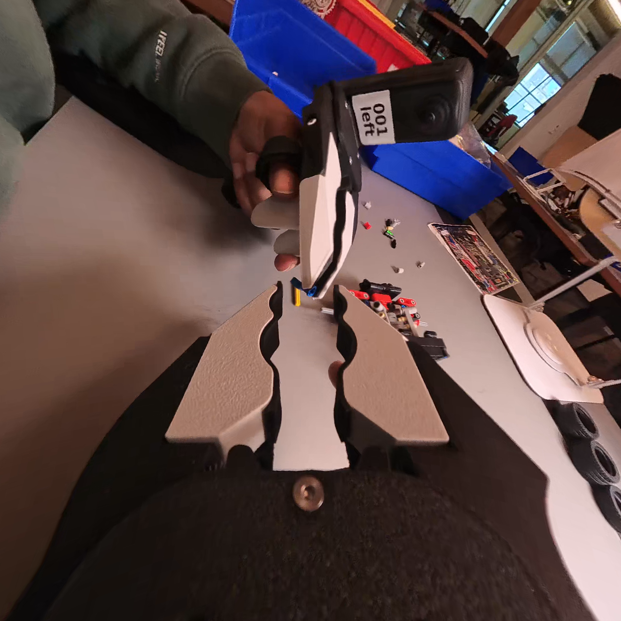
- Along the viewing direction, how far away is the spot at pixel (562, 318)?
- Roughly 1569mm from the viewpoint.
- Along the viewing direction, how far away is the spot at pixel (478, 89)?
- Roughly 2847mm from the viewpoint.
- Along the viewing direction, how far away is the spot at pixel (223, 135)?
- Roughly 233mm from the viewpoint.
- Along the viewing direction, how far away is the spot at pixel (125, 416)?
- Roughly 67mm from the viewpoint.
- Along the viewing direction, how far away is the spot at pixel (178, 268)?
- Roughly 198mm from the viewpoint.
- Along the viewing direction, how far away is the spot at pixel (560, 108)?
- Roughly 3693mm from the viewpoint.
